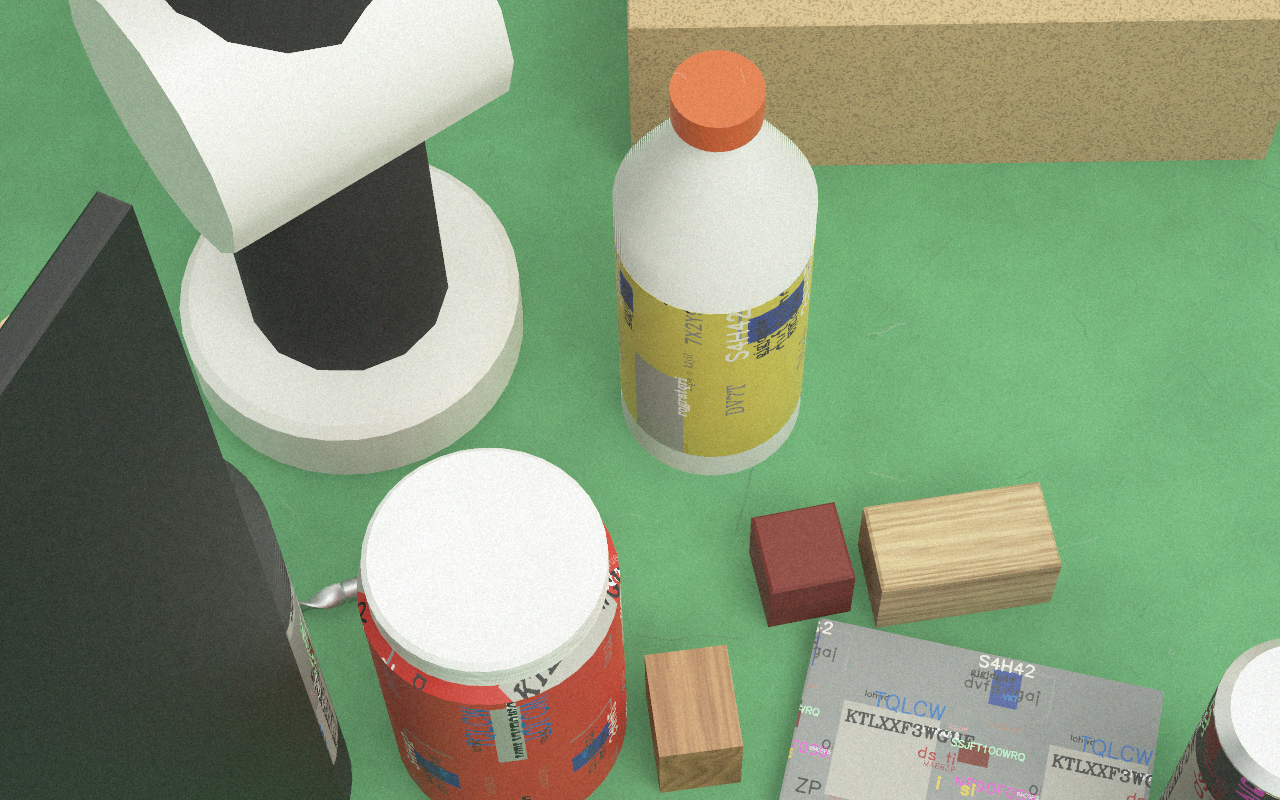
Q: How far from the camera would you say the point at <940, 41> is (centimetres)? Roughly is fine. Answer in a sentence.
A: The photo places the point at <940, 41> at a depth of 89 cm.
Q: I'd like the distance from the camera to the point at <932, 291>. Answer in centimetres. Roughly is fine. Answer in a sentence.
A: The distance from the camera to the point at <932, 291> is 94 cm.
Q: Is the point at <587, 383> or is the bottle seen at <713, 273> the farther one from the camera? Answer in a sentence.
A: In this photo, of the point at <587, 383> and the bottle seen at <713, 273>, the more distant one is the point at <587, 383>.
